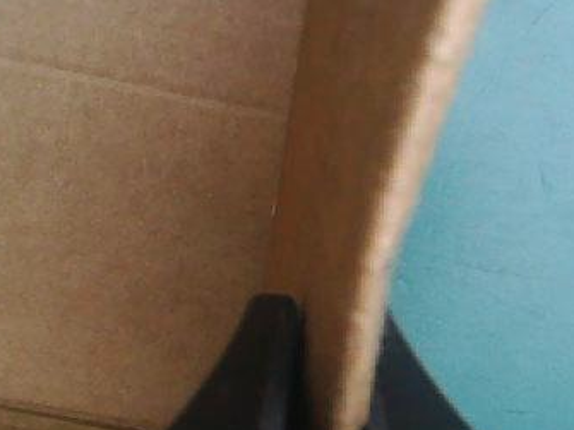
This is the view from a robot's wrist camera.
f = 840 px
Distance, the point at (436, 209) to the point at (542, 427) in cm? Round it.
Approx. 7 cm
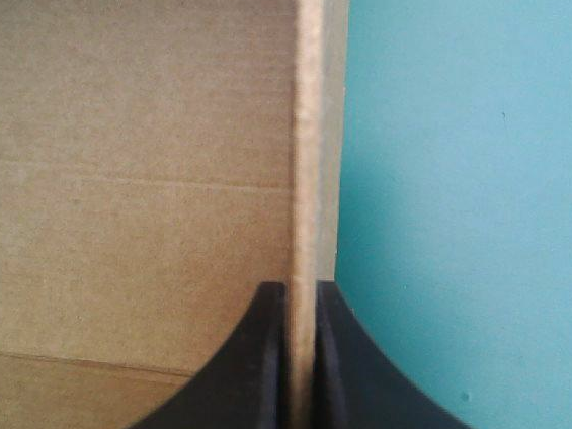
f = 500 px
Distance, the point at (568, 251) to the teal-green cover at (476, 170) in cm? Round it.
Approx. 7 cm
